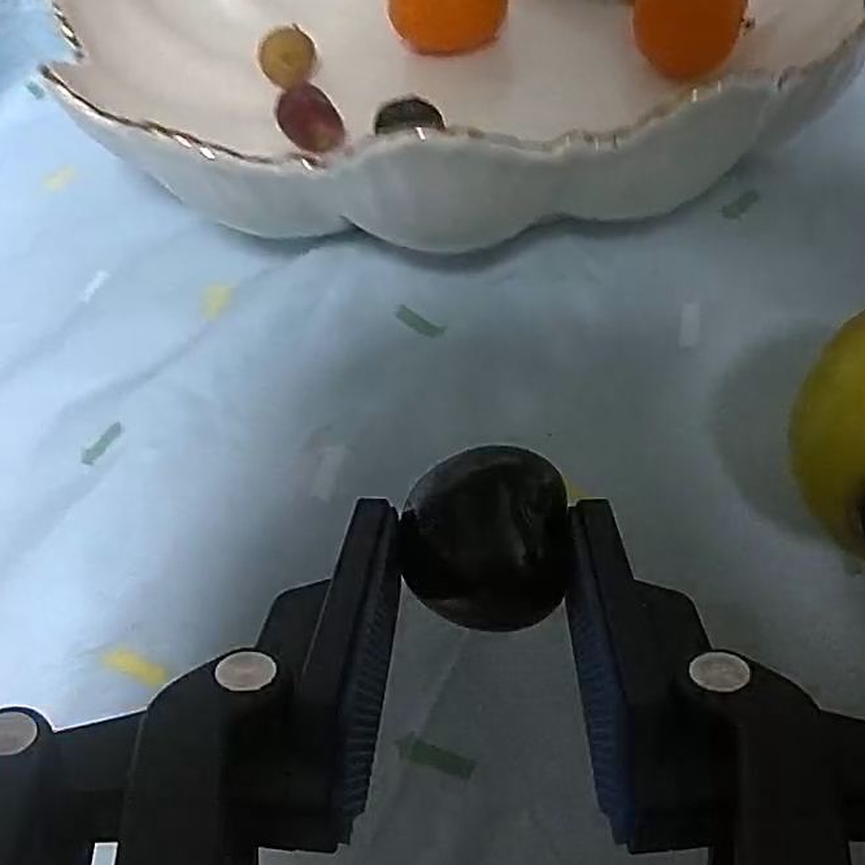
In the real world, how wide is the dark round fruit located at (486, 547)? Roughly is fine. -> 26 mm
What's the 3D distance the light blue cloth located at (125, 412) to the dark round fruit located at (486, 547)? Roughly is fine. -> 127 mm
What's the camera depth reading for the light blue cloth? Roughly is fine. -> 194 mm
